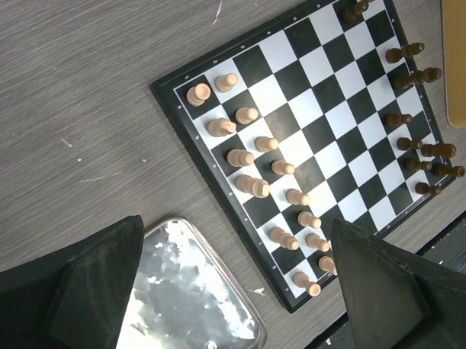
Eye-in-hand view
1. Where would you grab the board near (307, 64), its left or right side, to pull it in toward the middle of the image?
Left.
2. If you ran np.fliplr on the photo, which side would the board near (307, 64) appear on, left or right?
Left.
